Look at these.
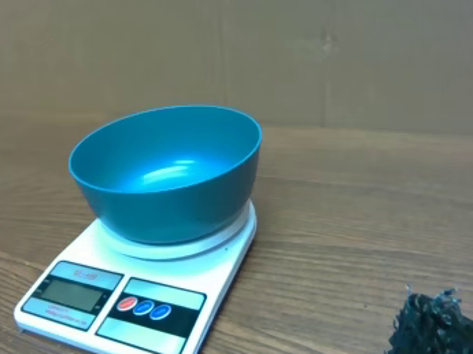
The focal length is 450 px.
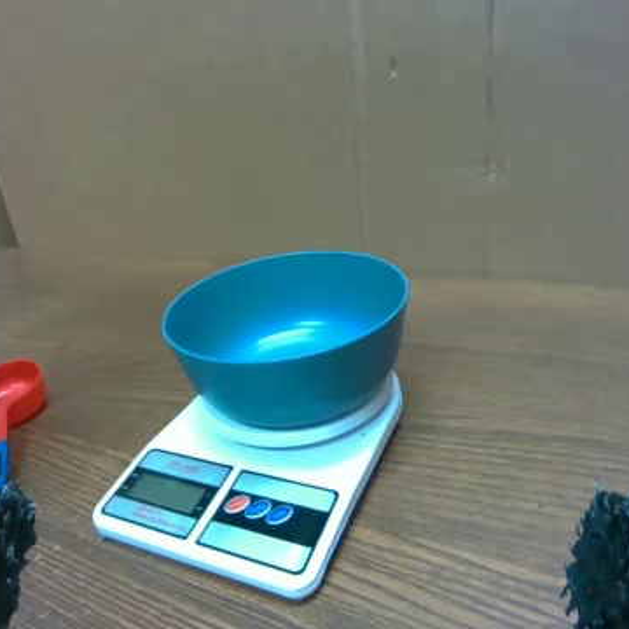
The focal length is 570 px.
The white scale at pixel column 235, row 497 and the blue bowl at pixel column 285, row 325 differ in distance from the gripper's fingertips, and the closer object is the white scale.
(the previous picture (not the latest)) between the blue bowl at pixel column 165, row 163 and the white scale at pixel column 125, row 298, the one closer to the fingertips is the white scale.
